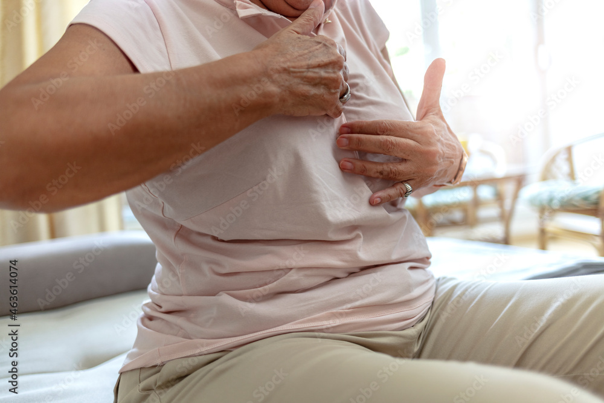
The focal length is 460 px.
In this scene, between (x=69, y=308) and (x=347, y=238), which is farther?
(x=69, y=308)

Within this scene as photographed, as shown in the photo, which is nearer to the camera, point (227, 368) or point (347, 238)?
point (227, 368)

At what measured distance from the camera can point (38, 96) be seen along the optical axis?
0.47m

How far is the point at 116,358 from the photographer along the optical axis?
100 cm

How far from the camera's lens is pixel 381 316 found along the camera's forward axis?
2.12 feet

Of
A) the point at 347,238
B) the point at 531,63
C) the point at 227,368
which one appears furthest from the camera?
the point at 531,63

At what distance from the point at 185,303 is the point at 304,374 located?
23 cm

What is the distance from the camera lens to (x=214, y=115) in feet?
1.71

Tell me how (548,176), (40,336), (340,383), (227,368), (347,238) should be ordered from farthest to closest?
(548,176) → (40,336) → (347,238) → (227,368) → (340,383)

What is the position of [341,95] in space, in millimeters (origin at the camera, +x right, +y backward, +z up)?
(60, -694, 161)

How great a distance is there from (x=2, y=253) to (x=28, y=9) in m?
1.86

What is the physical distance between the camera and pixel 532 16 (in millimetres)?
4203

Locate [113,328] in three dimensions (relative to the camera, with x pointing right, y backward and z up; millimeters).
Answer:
(-483, -1166, -326)

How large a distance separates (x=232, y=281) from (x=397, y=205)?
33cm

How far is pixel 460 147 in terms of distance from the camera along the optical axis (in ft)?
2.98

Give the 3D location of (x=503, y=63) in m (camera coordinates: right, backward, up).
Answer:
(1.88, -4.26, 1.29)

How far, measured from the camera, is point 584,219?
3.16 meters

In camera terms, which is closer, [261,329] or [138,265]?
[261,329]

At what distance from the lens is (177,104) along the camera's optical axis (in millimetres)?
498

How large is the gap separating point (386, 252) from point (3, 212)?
2435 mm

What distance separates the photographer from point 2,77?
2512 mm

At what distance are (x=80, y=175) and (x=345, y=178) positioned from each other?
1.22 feet

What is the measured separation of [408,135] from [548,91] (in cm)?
413
